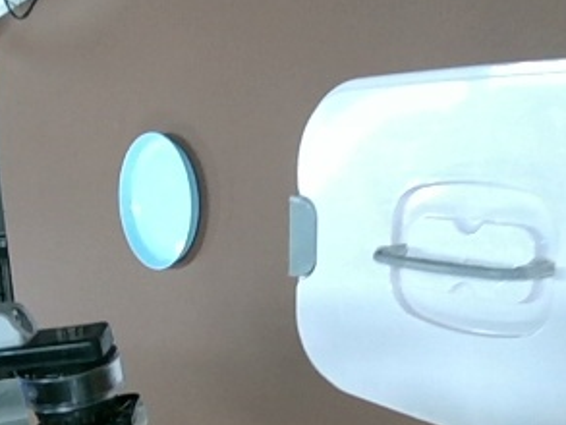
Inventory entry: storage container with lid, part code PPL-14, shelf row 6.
I want to know how far the box at column 534, row 261 is from the camera. Tell me briefly.
Answer:
The depth is 45.1cm.
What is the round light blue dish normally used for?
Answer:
Holding or serving food
Quick one: depth of point column 547, row 259? Tell me briefly.
Answer:
Point column 547, row 259 sits about 44.4cm away.
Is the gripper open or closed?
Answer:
I can't tell, because the photo doesn't clearly show whether its fingers are apart or together.
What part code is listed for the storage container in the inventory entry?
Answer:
PPL-14
Checking: how far is point column 424, row 381 from my camera right now? Tell me briefly.
Answer:
Somewhere near 52.1cm.
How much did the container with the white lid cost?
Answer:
The photo doesn't show a price, so I can't tell what it cost.
